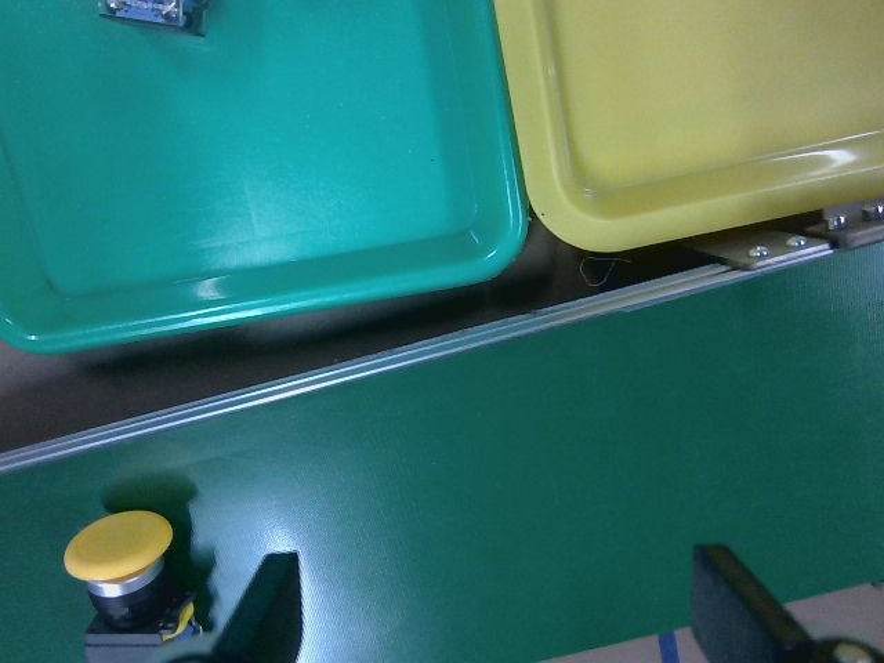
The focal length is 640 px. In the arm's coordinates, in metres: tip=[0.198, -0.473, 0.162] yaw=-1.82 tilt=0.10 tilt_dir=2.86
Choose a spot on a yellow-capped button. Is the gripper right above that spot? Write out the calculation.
Yellow-capped button: at (120, 544)
Where the gripper would land: (475, 425)
Error right in the picture ≈ -0.141 m
Error up in the picture ≈ -0.042 m
Picture right, in the arm's axes = (cos(yaw), sin(yaw)) = (cos(-1.82), sin(-1.82)) = (-0.247, -0.969)
Picture up, in the arm's axes = (-sin(yaw), cos(yaw)) = (0.969, -0.247)
Move = error right × picture right + error up × picture up = -0.141 × (-0.247, -0.969) + (-0.042) × (0.969, -0.247) = (-0.006, 0.147) m
Target = tip + move = (0.198, -0.473) + (-0.006, 0.147) = (0.192, -0.326) m
Distance to move = √((-0.006)² + 0.147²) = 0.147 m
Lined up (within 0.02 m)? 0.147 ≥ 0.02, so no
